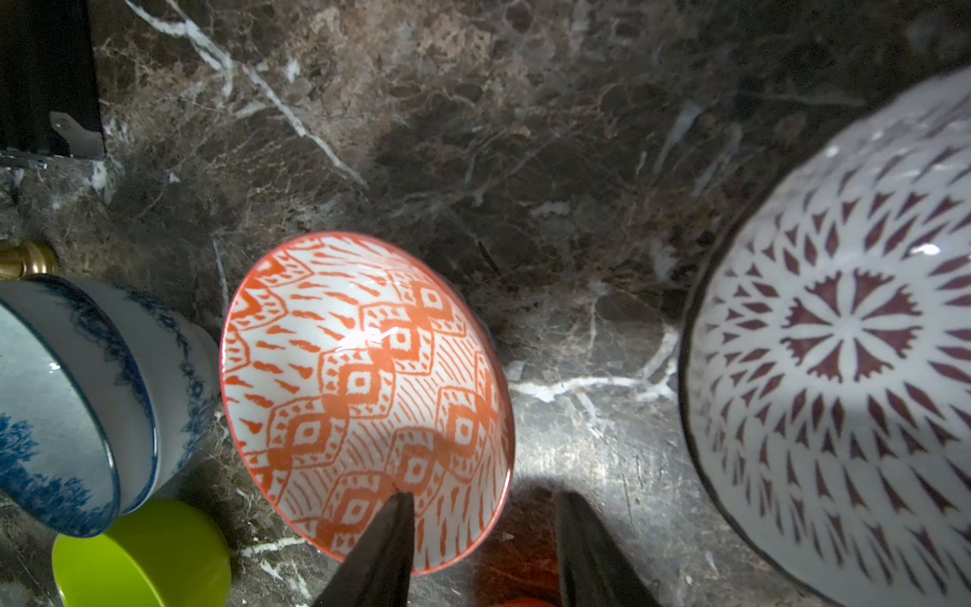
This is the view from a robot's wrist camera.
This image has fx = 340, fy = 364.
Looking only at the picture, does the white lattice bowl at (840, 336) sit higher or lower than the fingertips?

higher

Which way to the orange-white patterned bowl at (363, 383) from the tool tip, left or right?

left

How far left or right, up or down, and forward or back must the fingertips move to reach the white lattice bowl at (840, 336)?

11.4 cm right, 3.3 cm up, 3.2 cm forward

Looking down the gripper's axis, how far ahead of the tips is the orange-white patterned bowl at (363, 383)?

5.9 cm

